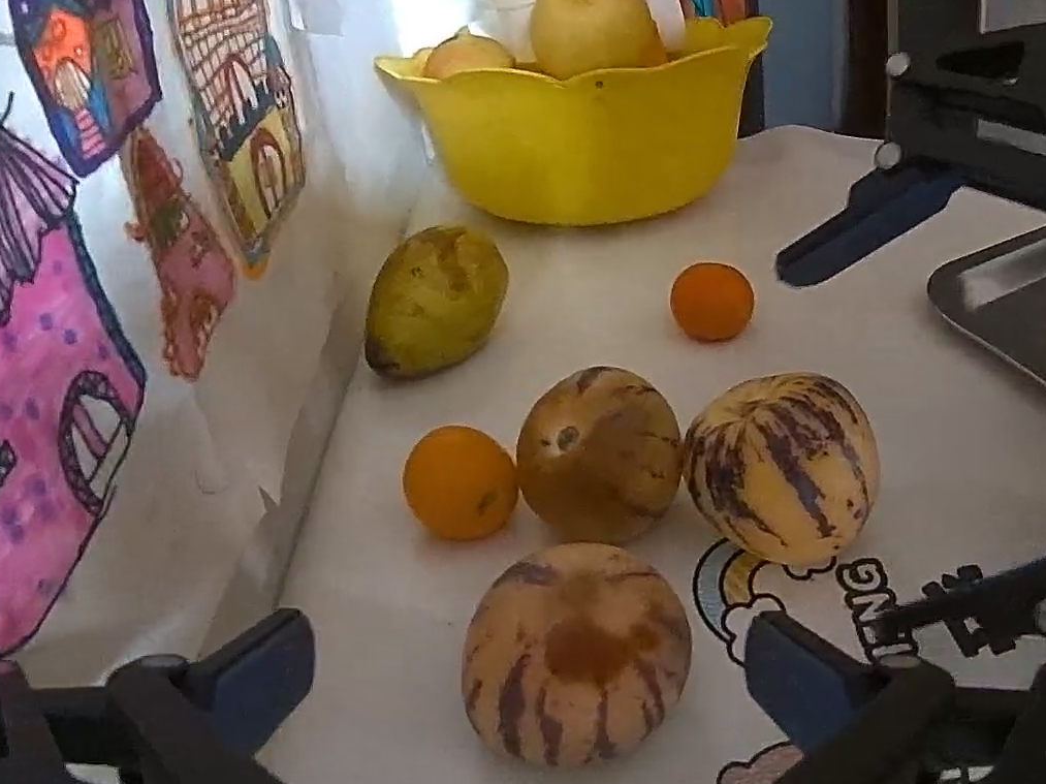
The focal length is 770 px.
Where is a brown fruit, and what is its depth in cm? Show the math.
Location: (580, 638)
Opposite edges: (465, 648), (690, 662)
Size in pixels = sqrt((690 - 465)^2 + (662 - 648)^2) = 225 px
Physical size: about 4.7 cm
Depth = focal length * physical size / size in pixels = 770 * 4.7 / 225 = 16.1 cm
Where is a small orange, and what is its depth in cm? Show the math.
Location: (460, 484)
Opposite edges: (402, 482), (516, 482)
Size in pixels = 516 - 402 = 114 px
Physical size: about 3.3 cm
Depth = focal length * physical size / size in pixels = 770 * 3.3 / 114 = 22.3 cm
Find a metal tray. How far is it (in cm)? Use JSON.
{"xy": [1011, 293], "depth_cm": 30.3}
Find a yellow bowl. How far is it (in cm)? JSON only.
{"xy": [621, 145], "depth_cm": 34.4}
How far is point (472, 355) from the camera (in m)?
0.31
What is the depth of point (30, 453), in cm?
11.1
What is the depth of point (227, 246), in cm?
19.2
